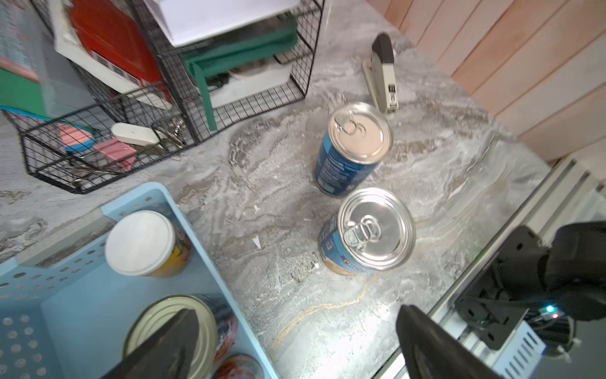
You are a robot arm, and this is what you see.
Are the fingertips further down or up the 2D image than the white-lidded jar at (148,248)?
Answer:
The fingertips are further down in the 2D image.
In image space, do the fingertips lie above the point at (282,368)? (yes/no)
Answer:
Yes.
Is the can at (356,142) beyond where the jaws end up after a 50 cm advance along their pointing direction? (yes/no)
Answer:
no
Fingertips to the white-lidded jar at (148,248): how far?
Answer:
It's 20.1 cm.
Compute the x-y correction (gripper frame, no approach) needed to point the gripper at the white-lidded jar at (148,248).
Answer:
Go 15.6 cm to the left and 5.9 cm down.
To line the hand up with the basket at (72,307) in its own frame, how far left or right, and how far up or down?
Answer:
To center the basket at (72,307) on the tool axis, the gripper moves 28.0 cm to the left and 14.8 cm down.
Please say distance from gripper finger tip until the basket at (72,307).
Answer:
The gap is 33.6 cm.
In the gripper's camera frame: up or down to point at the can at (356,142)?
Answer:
Needs to go up.
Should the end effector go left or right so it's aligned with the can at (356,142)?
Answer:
It's right for the can at (356,142).
